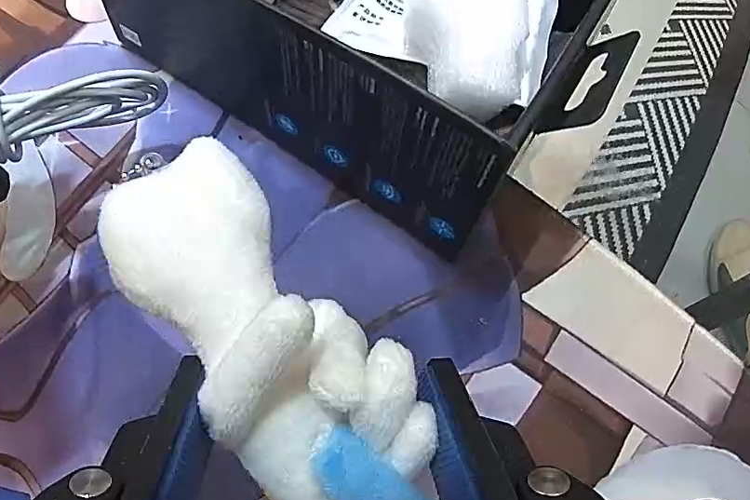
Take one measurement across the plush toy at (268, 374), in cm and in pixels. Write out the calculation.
Actual size ~ 3.2 cm
Edges: (207, 429), (342, 310)
Apparent size = sqrt((342 - 207)**2 + (429 - 310)**2) = 180 px
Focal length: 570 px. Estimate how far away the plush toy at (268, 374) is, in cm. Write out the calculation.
Distance from the camera = focal length * actual size / apparent size = 570 * 3.2 / 180 = 10.1 cm
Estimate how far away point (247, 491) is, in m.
0.17
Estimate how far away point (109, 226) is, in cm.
10.3
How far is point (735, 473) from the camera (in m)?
0.16
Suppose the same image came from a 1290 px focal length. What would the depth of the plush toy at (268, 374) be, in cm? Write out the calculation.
Distance from the camera = focal length * actual size / apparent size = 1290 * 3.2 / 180 = 22.9 cm
